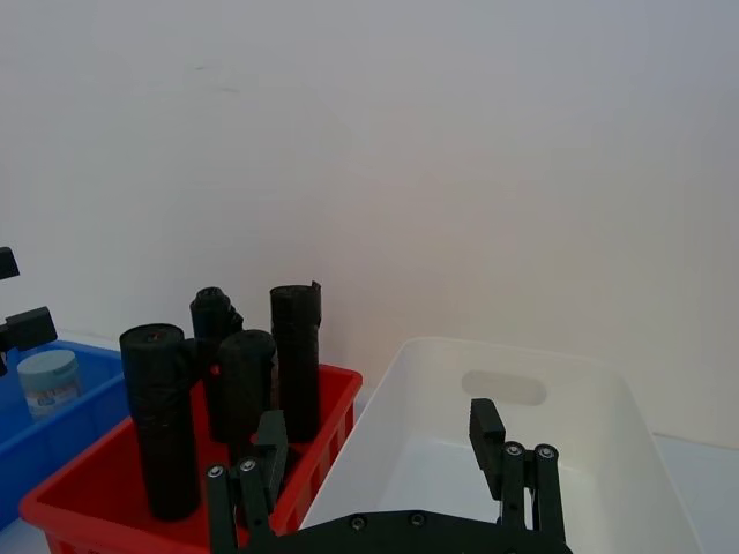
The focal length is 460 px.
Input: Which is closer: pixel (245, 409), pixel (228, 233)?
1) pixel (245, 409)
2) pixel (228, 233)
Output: 1) pixel (245, 409)
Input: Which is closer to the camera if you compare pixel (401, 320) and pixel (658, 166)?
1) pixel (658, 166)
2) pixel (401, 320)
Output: 1) pixel (658, 166)
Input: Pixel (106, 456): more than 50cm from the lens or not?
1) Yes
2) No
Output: 2) No
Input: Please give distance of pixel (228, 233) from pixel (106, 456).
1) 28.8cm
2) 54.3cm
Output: 1) 28.8cm
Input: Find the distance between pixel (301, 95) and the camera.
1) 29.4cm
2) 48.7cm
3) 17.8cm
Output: 2) 48.7cm
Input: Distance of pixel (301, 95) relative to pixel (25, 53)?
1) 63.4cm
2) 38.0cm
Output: 2) 38.0cm
